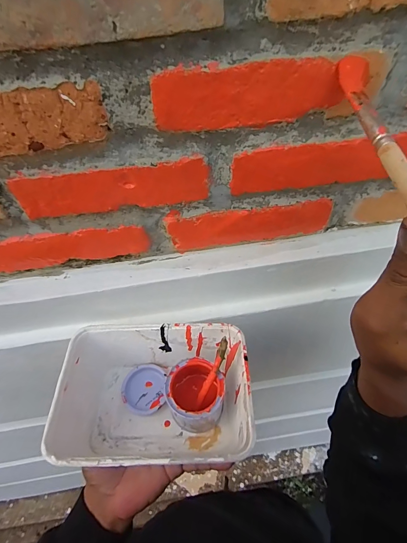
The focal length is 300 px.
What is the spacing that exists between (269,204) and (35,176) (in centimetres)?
20.0

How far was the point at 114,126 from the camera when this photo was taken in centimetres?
21.2

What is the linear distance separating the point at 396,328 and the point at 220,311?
7.97 inches

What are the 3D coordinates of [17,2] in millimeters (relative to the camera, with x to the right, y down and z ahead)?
(-96, -139, 151)

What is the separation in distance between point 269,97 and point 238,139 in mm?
37

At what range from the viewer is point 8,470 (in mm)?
1318

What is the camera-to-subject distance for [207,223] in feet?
0.940

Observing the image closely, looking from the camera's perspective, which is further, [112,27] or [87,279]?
[87,279]

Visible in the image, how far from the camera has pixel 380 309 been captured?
17.8 centimetres

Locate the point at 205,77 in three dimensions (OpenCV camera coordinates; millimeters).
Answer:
(1, -126, 192)

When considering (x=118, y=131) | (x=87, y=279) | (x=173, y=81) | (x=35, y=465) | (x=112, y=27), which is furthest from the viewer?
(x=35, y=465)

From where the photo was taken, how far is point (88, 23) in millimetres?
161

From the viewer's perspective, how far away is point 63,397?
273 mm

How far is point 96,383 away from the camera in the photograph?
32.5 centimetres

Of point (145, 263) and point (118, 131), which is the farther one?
point (145, 263)

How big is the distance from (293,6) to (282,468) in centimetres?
152.7

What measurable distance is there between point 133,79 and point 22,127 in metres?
0.083

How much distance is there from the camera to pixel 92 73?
0.185m

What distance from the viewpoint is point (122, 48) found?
0.177 m

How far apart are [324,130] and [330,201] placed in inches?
2.93

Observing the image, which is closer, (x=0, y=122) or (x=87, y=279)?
(x=0, y=122)

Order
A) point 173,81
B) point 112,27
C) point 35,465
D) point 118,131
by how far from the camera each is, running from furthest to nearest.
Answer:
point 35,465 → point 118,131 → point 173,81 → point 112,27

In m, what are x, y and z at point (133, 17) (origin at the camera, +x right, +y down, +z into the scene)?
(-0.038, -0.140, 0.163)
